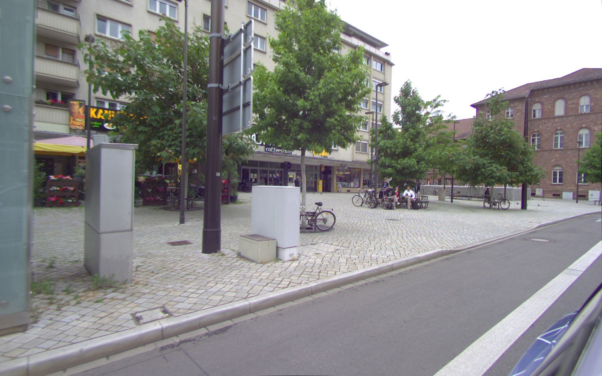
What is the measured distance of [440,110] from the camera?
84.1ft

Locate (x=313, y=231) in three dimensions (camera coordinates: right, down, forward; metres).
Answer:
(0.50, 1.37, 9.43)

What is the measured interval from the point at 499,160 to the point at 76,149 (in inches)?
974

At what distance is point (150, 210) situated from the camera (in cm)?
1303

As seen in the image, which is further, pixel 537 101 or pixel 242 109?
pixel 537 101

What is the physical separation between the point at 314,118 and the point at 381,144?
11.5 meters

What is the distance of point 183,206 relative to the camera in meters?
10.2

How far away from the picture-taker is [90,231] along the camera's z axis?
27.2ft

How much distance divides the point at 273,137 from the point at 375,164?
10.1 metres

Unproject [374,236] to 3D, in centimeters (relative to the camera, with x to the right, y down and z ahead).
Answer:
(211, 136, 850)

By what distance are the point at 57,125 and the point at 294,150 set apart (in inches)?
689

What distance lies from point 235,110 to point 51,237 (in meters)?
5.33

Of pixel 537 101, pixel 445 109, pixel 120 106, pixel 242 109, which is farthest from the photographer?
pixel 537 101

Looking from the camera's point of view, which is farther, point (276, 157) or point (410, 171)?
point (276, 157)

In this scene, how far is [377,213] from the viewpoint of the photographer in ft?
49.6

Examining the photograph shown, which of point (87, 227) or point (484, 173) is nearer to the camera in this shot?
point (87, 227)

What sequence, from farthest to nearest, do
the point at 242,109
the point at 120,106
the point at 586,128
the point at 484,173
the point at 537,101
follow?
the point at 537,101, the point at 586,128, the point at 484,173, the point at 120,106, the point at 242,109

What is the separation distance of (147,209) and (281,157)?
18.4m

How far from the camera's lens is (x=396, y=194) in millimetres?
18514

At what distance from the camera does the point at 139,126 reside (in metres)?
11.8

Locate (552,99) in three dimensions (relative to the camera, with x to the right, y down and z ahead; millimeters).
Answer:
(38768, -12333, 47136)

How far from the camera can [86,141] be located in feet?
51.9

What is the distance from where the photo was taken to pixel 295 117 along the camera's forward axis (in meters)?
9.81
